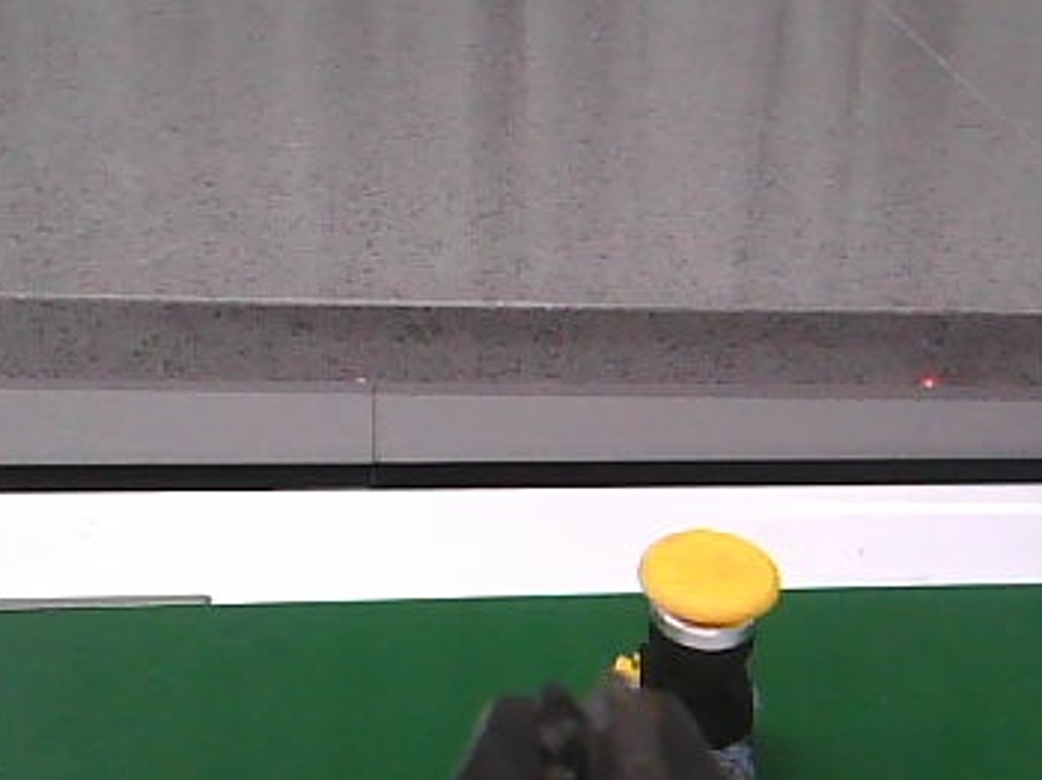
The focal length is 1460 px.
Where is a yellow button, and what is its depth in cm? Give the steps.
Pixel: (707, 579)
Endpoints: (641, 579), (778, 579)
Size in pixels = 778 − 641 = 137 px
True size ≈ 3.6 cm
Depth = focal length × true size ÷ size in pixels = 1460 × 3.6 ÷ 137 = 38.4 cm
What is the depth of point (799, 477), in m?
0.701
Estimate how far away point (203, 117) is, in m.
0.799
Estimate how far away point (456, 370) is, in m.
0.639
